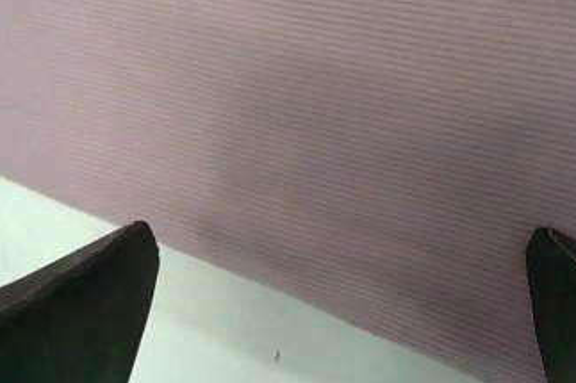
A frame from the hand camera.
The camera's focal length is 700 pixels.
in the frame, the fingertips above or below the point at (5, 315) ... Above.
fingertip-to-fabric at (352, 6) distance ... 51 mm.
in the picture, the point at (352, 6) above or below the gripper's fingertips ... Above.
